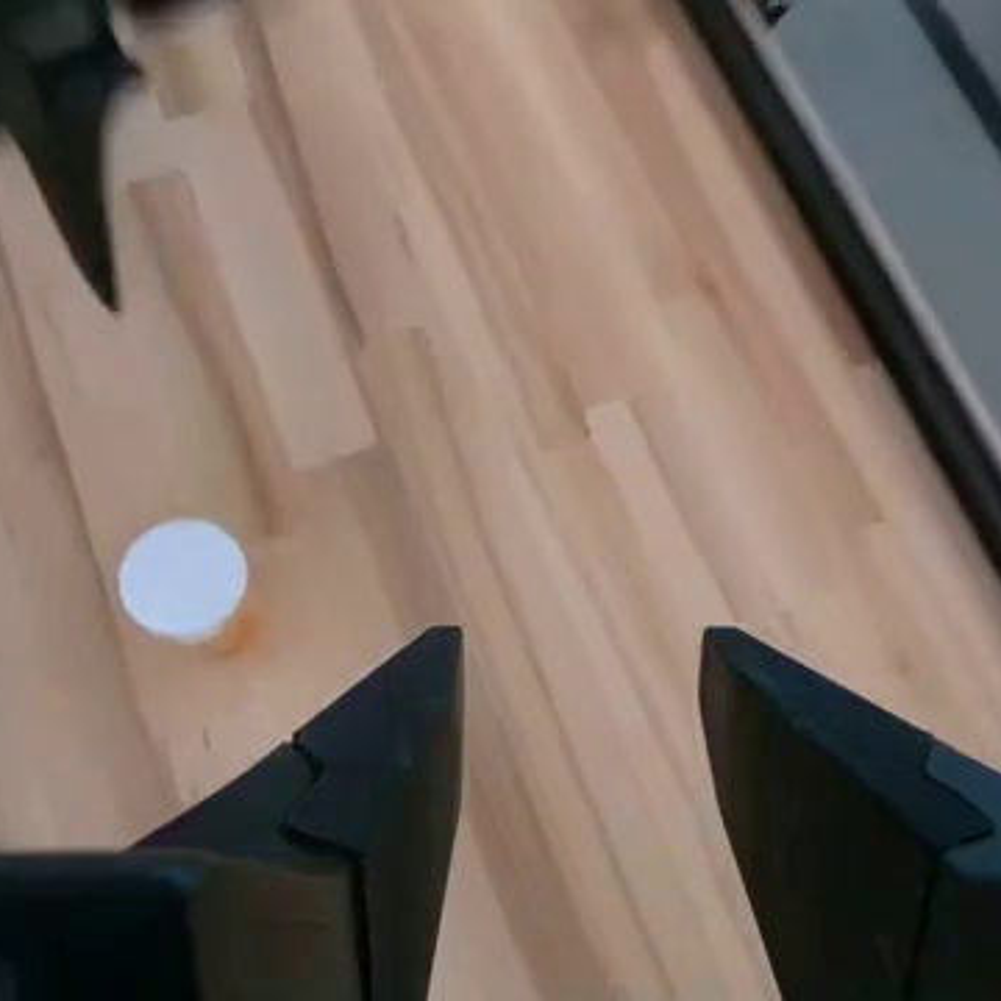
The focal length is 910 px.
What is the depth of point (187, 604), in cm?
32.3
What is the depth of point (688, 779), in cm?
39.2
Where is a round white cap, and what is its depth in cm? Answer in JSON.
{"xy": [184, 568], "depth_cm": 32.7}
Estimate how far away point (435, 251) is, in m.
0.46
